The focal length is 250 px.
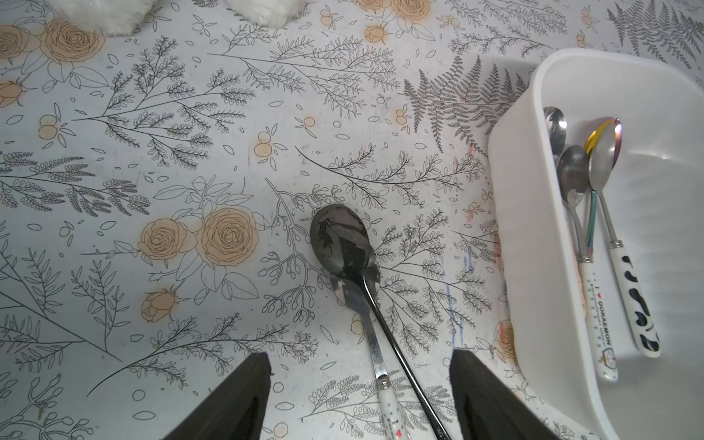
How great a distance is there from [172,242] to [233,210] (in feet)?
0.138

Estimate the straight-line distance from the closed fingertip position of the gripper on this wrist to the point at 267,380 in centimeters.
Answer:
3.6

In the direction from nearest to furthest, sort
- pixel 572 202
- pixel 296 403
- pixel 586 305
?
pixel 296 403 → pixel 586 305 → pixel 572 202

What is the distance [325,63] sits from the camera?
212 millimetres

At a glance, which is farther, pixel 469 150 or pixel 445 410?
pixel 469 150

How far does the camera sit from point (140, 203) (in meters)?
0.166

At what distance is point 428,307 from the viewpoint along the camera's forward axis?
0.185 metres

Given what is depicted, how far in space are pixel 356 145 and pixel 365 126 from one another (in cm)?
1.8

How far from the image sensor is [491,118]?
22.9 cm

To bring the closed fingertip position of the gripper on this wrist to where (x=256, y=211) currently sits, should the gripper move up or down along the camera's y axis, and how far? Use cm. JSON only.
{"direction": "up", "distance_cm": 5.7}

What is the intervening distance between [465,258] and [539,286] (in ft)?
0.169

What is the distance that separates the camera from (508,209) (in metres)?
0.187

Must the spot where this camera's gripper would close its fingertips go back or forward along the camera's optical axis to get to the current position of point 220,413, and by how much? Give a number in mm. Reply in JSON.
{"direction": "back", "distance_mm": 31}

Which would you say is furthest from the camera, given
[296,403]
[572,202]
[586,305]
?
[572,202]

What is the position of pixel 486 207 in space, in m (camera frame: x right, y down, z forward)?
(0.110, -0.011, 0.210)

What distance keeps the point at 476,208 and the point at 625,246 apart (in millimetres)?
146

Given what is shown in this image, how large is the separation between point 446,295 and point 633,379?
16.5cm

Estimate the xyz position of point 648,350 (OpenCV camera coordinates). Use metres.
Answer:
(0.233, 0.097, 0.197)

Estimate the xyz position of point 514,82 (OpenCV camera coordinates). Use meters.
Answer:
(0.155, -0.128, 0.243)

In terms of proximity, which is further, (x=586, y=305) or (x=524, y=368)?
(x=586, y=305)

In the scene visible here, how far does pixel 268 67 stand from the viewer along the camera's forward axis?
20.2 centimetres

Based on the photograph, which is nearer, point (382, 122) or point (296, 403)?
point (296, 403)

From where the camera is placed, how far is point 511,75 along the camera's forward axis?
24.4cm

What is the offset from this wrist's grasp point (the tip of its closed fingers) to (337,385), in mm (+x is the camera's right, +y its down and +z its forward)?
(-13, 51, 69)

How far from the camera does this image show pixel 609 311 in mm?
208

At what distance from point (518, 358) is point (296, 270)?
0.170 metres

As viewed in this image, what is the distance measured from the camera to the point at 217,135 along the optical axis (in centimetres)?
18.4
